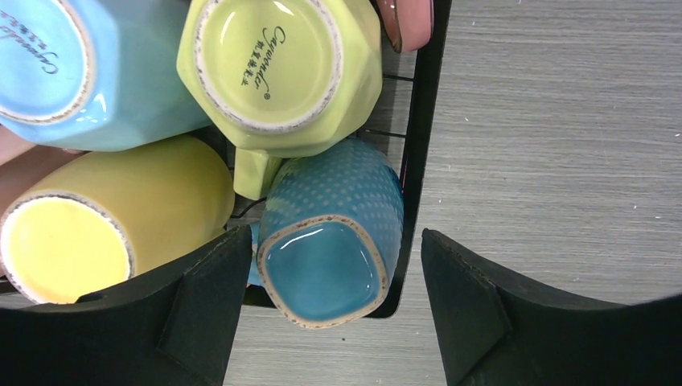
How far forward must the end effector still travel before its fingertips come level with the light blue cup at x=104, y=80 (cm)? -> 2.2
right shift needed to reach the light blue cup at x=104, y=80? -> nope
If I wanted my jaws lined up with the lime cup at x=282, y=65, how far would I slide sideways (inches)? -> 0.6 to the left
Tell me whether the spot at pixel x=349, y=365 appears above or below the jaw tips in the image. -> below
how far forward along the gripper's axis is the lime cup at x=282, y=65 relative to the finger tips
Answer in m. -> 0.019
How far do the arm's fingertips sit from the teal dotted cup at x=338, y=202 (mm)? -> 17
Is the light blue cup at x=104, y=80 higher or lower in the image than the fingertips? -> higher
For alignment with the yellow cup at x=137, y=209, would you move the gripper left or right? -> left
